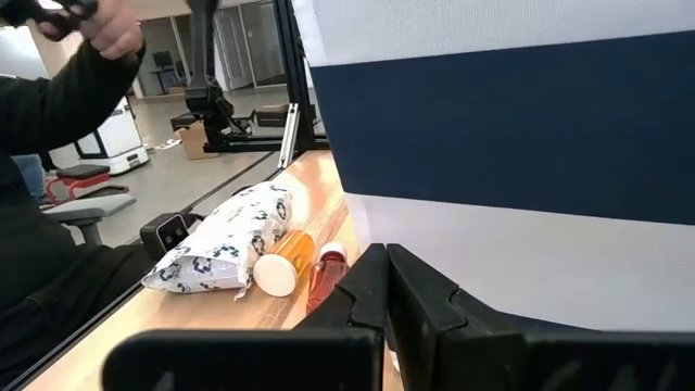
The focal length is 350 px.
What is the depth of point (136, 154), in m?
3.560
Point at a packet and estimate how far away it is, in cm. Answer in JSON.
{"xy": [223, 252], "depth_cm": 34.5}
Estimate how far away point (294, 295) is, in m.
0.354
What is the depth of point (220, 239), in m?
0.367
